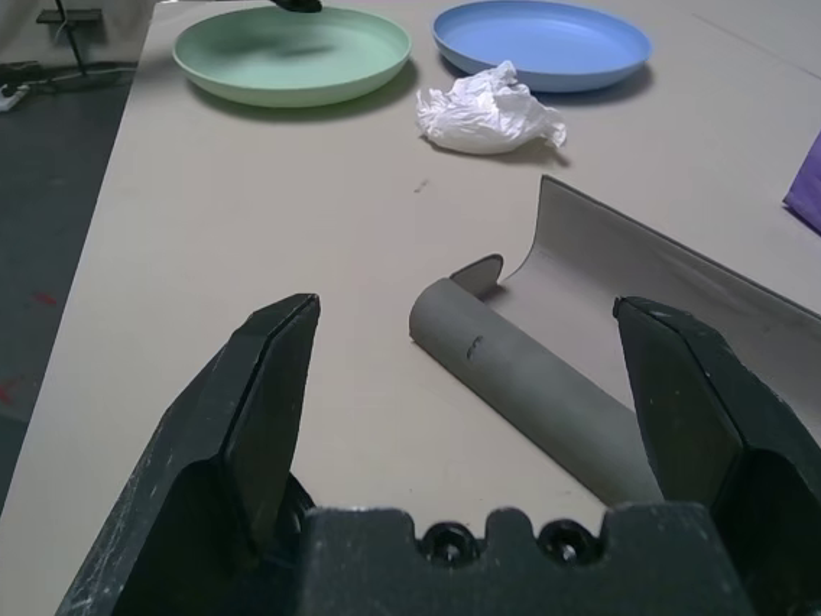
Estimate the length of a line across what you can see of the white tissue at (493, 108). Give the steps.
True size ~ 7.9 cm
Edges: (418, 117), (539, 103)
Size in the image = sqrt((539 - 418)**2 + (117 - 103)**2) = 122 px
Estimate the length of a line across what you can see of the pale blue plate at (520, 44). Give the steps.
True size ~ 18.2 cm
Edges: (436, 37), (649, 55)
Size in the image = sqrt((649 - 436)**2 + (55 - 37)**2) = 214 px
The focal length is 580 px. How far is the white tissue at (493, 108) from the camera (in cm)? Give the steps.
Depth = focal length * true size / size in the image = 580 * 7.9 / 122 = 37.6 cm
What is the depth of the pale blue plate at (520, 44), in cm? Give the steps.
Depth = focal length * true size / size in the image = 580 * 18.2 / 214 = 49.3 cm
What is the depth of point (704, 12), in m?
0.659
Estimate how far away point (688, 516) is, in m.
0.061
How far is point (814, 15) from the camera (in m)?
0.666
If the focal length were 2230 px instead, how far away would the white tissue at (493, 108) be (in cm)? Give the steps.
Depth = focal length * true size / size in the image = 2230 * 7.9 / 122 = 144.4 cm
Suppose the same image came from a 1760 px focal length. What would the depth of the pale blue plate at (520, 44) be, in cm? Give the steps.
Depth = focal length * true size / size in the image = 1760 * 18.2 / 214 = 149.7 cm
